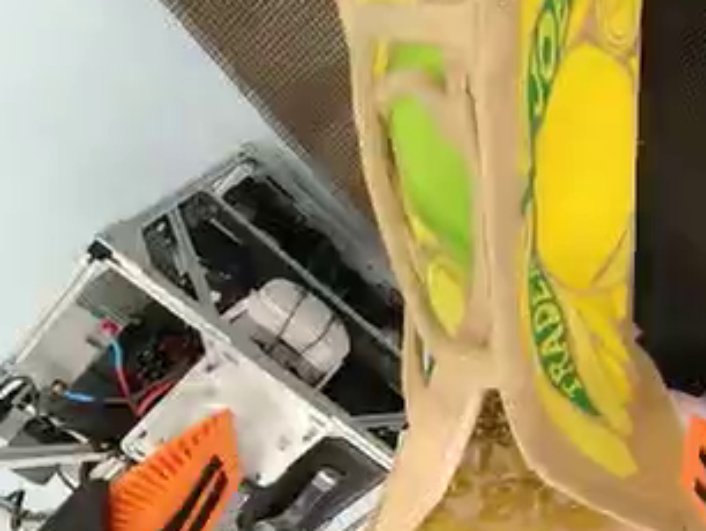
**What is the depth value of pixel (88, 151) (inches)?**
Estimated at 50.9 in.

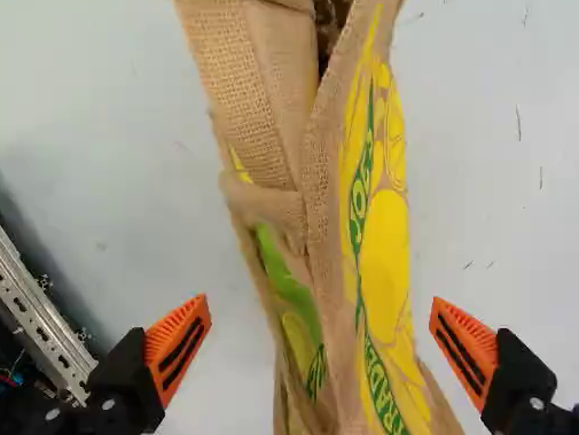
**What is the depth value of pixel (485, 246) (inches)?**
Estimated at 15.0 in.

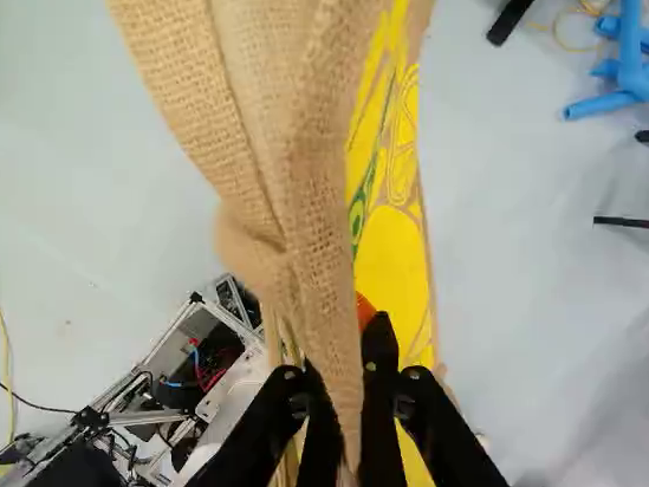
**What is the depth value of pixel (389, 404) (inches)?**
Estimated at 4.2 in.

